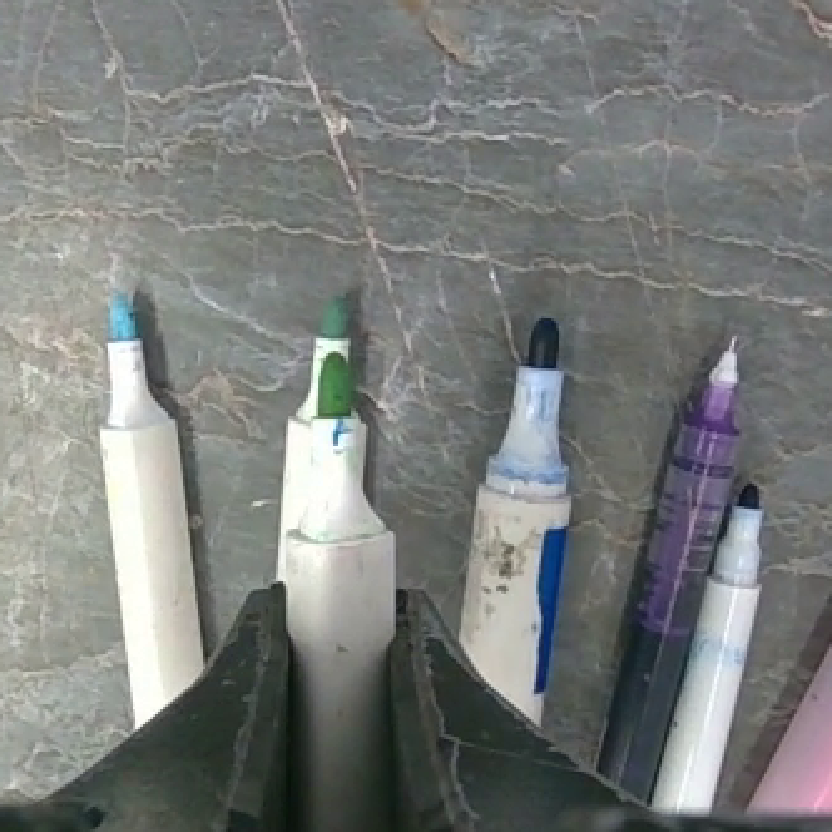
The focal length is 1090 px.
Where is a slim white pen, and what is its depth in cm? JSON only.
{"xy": [720, 637], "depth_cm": 17.2}
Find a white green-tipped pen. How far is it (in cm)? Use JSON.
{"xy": [334, 562], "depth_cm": 12.3}
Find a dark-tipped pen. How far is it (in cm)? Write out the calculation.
Position in the image: (520, 525)
Edges: (475, 510), (570, 523)
Size in the image = √((570 - 475)² + (523 - 510)²) = 96 px
Actual size ≈ 1.5 cm
Depth = focal length × actual size / size in the image = 1090 × 1.5 / 96 = 17.0 cm
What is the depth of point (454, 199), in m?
0.169
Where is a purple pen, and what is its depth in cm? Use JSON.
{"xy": [682, 562], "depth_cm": 17.1}
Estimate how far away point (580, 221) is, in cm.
16.8
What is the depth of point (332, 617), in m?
0.122
